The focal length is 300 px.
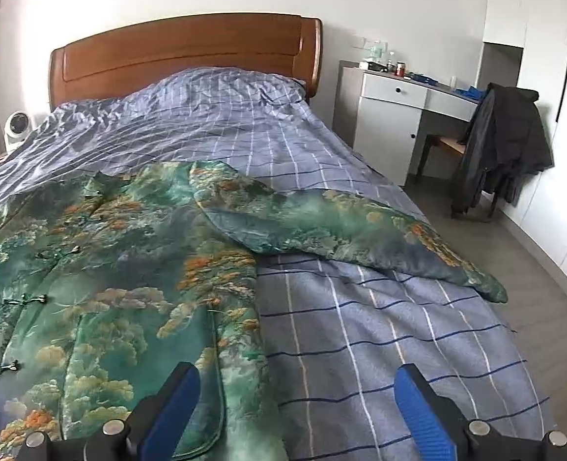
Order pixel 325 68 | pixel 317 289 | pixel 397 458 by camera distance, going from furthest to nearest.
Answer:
pixel 325 68 > pixel 317 289 > pixel 397 458

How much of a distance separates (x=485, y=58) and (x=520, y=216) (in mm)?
1454

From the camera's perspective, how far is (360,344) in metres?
0.270

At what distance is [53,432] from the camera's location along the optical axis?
0.461ft

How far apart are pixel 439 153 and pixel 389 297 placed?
2.303 metres

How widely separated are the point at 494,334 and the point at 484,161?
64.65 inches

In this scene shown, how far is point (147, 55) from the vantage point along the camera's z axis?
1580 mm

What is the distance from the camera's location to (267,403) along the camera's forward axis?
18.5 centimetres

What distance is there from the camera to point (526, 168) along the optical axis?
1473 mm

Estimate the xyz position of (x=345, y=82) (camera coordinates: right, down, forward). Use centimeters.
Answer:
(39.9, -101.0, 183.9)

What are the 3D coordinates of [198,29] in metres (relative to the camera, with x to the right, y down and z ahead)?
(-0.539, -1.306, 1.573)

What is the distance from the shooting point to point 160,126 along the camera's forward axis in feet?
3.663

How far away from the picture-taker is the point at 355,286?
35.0 cm

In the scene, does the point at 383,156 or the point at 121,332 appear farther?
the point at 383,156

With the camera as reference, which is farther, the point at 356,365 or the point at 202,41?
the point at 202,41

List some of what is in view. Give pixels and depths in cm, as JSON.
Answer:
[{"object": "dark coat", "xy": [503, 139], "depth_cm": 140.2}, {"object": "blue checked bed cover", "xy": [390, 335], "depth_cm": 28.0}, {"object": "wooden headboard", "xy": [184, 55], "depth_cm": 163.1}]

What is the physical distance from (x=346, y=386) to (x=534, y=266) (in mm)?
1990

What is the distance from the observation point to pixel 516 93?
1.291 m
